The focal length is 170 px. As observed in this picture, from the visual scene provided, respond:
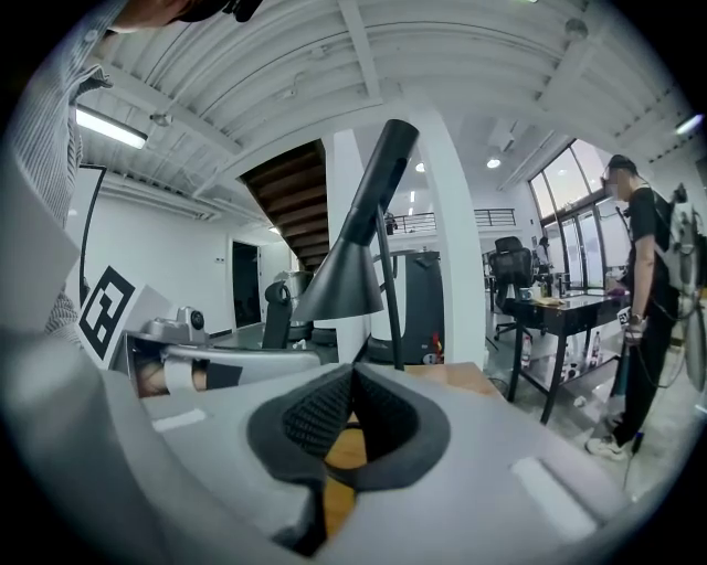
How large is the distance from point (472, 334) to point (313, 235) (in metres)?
2.693

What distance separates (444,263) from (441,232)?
0.671ft

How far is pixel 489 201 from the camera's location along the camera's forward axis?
5.010 metres

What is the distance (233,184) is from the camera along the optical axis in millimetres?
1926

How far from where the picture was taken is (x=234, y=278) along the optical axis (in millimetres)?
3199

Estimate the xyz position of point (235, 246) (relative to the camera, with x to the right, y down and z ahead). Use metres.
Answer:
(-2.651, -0.765, 3.234)

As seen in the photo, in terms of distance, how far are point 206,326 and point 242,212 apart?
7.309 ft

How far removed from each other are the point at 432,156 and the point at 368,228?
119.5cm

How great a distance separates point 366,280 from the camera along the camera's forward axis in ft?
0.656

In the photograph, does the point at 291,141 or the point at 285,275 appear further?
the point at 285,275

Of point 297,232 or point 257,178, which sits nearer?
point 257,178

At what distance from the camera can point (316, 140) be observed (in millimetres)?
1587

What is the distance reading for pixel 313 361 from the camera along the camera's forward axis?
0.375 feet

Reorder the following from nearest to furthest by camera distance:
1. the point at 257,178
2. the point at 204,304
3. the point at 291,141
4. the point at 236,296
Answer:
the point at 291,141 → the point at 257,178 → the point at 204,304 → the point at 236,296

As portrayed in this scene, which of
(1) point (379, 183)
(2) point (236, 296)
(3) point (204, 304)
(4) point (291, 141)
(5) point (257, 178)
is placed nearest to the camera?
(1) point (379, 183)

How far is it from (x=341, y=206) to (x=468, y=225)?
1001 mm

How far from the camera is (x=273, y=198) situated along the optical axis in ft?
7.450

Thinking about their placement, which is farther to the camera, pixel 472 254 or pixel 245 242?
pixel 245 242

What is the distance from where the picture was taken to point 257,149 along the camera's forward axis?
1396mm

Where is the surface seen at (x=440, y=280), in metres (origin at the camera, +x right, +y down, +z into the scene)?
(0.731, 0.000, 1.333)

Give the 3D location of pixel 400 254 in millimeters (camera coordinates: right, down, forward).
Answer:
(408, -236, 1445)

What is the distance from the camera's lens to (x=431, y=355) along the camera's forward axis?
1.306 m

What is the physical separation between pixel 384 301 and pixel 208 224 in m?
3.528
